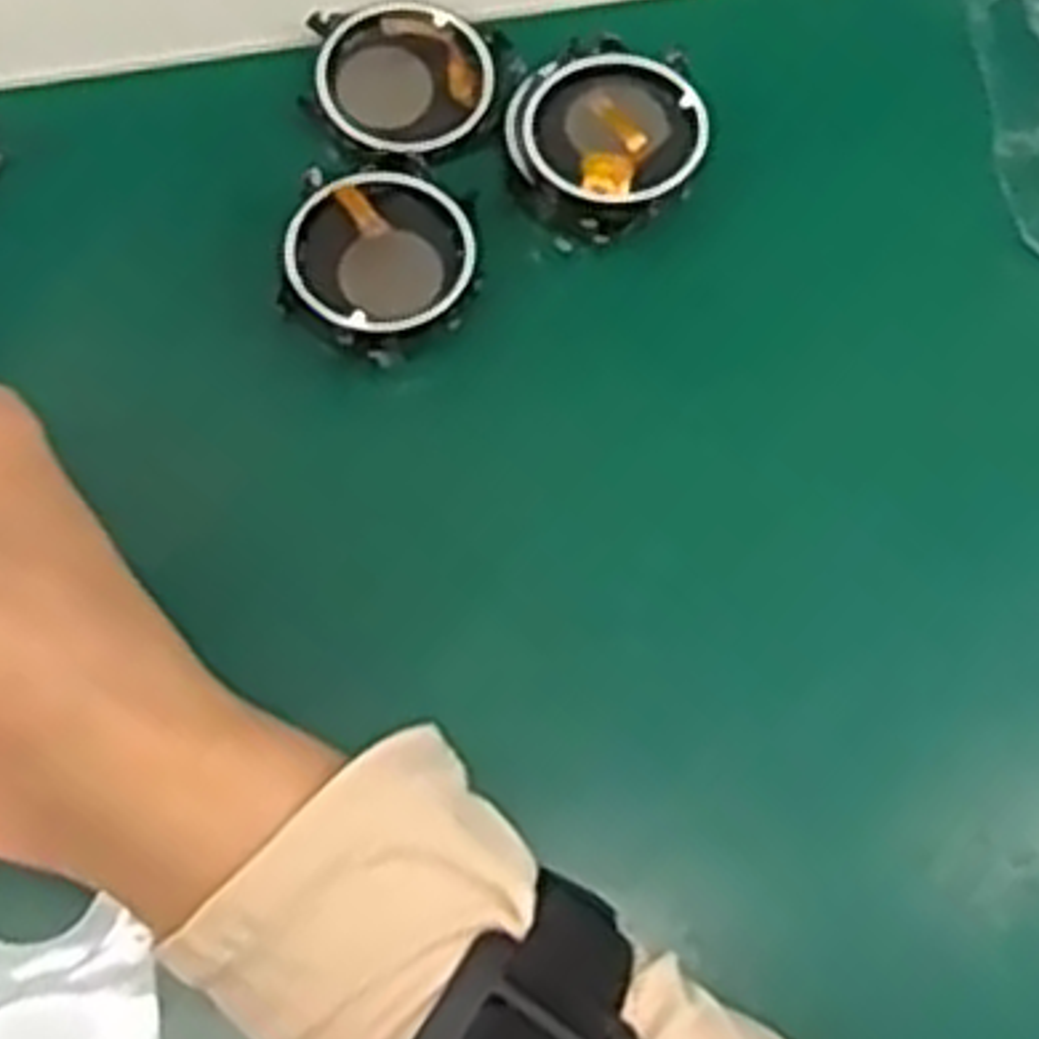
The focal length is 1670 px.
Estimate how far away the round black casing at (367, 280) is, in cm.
39.7
